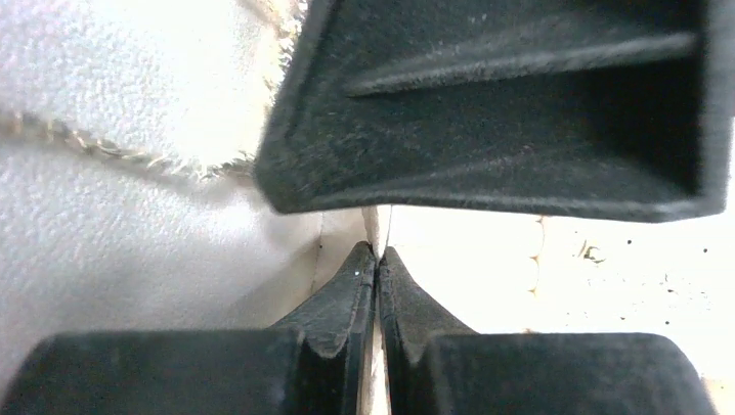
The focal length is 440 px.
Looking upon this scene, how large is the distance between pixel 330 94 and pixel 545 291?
129 mm

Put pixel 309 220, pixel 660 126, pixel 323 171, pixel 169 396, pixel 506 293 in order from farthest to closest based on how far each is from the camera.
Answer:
pixel 506 293
pixel 309 220
pixel 323 171
pixel 660 126
pixel 169 396

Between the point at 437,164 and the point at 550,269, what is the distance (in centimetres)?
11.1

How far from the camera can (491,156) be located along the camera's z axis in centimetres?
7.2

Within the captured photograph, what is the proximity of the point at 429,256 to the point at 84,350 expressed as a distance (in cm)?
14.1

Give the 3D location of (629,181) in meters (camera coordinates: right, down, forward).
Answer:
(0.037, -0.004, 0.060)

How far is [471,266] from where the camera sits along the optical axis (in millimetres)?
168

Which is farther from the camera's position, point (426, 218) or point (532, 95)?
point (426, 218)

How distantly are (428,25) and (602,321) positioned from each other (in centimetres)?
14.5

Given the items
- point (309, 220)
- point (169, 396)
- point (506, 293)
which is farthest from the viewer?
point (506, 293)

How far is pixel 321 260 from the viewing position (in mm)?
146

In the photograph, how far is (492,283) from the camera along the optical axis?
0.550ft

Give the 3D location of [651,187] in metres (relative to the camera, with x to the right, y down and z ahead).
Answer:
(0.039, -0.003, 0.058)

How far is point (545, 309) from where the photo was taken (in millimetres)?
165

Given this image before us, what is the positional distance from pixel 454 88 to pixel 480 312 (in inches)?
4.68

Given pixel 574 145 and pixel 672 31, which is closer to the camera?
pixel 672 31

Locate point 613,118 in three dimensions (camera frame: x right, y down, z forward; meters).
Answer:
(0.036, -0.013, 0.063)

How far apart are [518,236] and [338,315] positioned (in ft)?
0.343

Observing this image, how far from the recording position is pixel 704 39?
0.044 metres

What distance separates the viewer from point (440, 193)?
7.6cm

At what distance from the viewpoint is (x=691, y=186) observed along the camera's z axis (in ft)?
0.179

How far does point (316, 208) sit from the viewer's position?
0.285 feet
